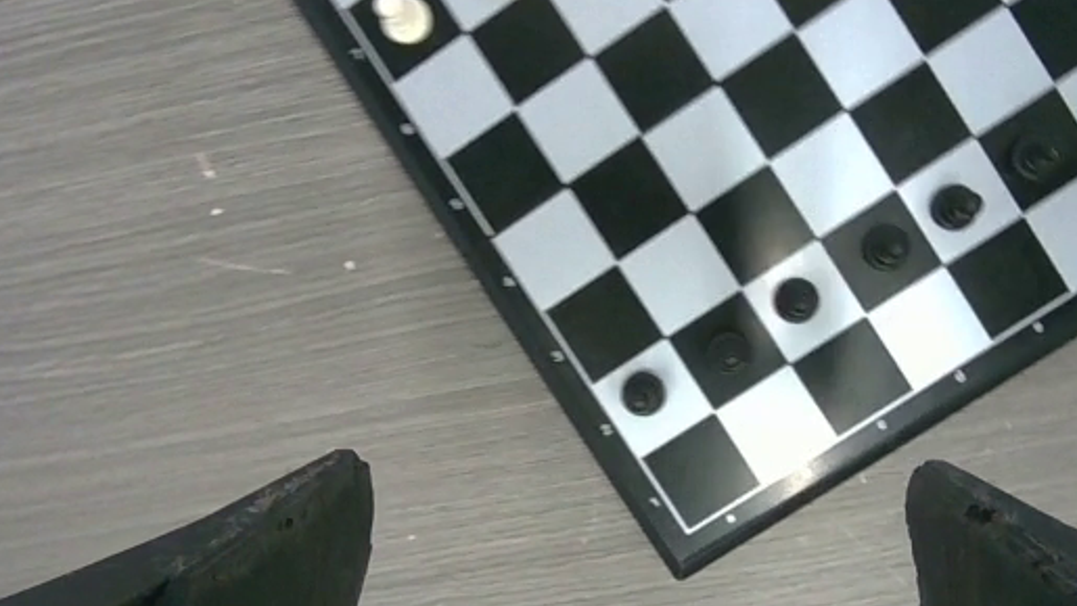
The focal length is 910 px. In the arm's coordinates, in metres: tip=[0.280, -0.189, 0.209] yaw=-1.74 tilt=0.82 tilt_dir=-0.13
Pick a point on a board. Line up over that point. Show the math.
Board: pixel (753, 122)
Going straight down, the gripper lands at: (663, 388)
Gap right in the image ≈ 0.031 m
Gap up in the image ≈ 0.093 m
Image right, in the arm's axes = (cos(yaw), sin(yaw)) = (cos(-1.74), sin(-1.74)) = (-0.168, -0.986)
Image up, in the arm's axes = (-sin(yaw), cos(yaw)) = (0.986, -0.168)
Move = gap right × image right + gap up × image up = 0.031 × (-0.168, -0.986) + 0.093 × (0.986, -0.168) = (0.086, -0.046) m
Goal = tip + move = (0.280, -0.189) + (0.086, -0.046) = (0.366, -0.235) m
Length of the move = √(0.086² + (-0.046)²) = 0.098 m
Lined up already (within 0.02 m)? 0.098 ≥ 0.02, so no
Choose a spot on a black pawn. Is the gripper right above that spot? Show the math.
Black pawn: pixel (797, 295)
Going straight down, the gripper lands at: (663, 388)
Gap right in the image ≈ 0.047 m
Gap up in the image ≈ 0.032 m
Image right, in the arm's axes = (cos(yaw), sin(yaw)) = (cos(-1.74), sin(-1.74)) = (-0.168, -0.986)
Image up, in the arm's axes = (-sin(yaw), cos(yaw)) = (0.986, -0.168)
Move = gap right × image right + gap up × image up = 0.047 × (-0.168, -0.986) + 0.032 × (0.986, -0.168) = (0.024, -0.052) m
Goal = tip + move = (0.280, -0.189) + (0.024, -0.052) = (0.304, -0.241) m
Length of the move = √(0.024² + (-0.052)²) = 0.057 m
Lined up (within 0.02 m)? 0.057 ≥ 0.02, so no
